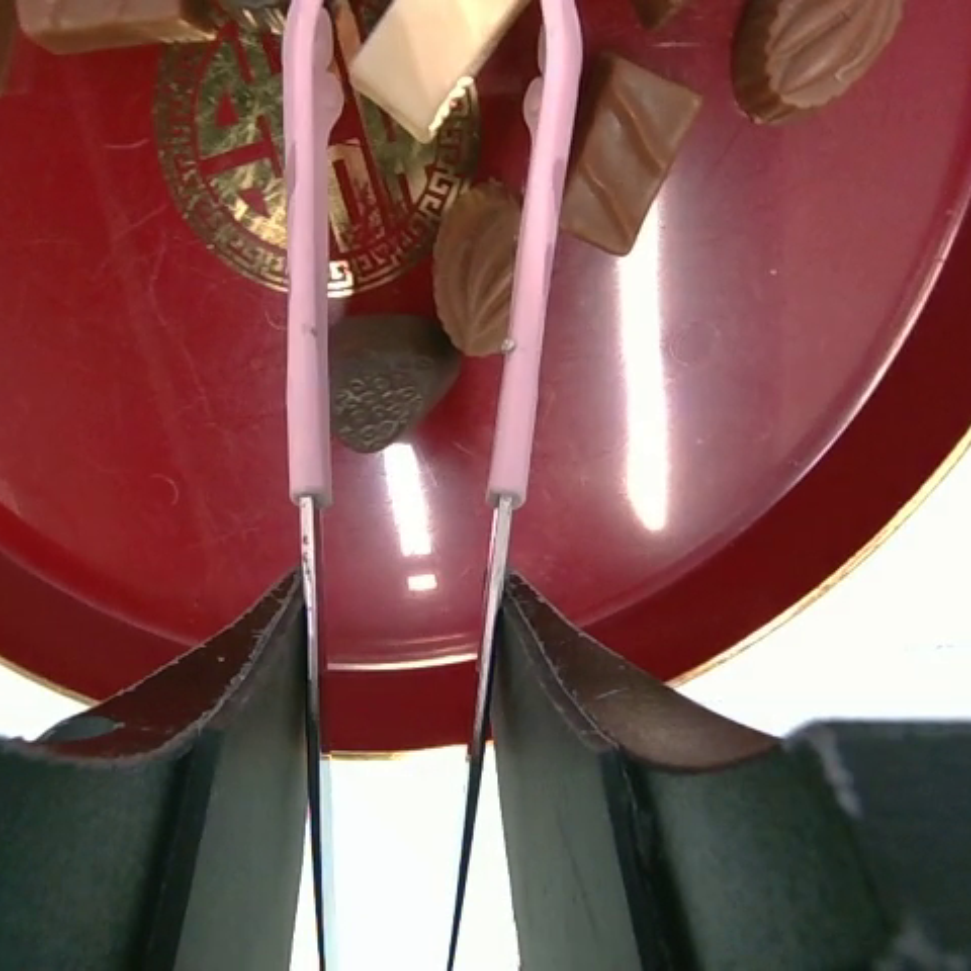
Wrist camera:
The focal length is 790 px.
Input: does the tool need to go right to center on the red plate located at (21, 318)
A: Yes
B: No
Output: B
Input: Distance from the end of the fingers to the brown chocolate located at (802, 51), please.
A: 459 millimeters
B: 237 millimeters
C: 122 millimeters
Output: C
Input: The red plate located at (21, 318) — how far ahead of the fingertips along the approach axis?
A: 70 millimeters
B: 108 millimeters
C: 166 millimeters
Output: A
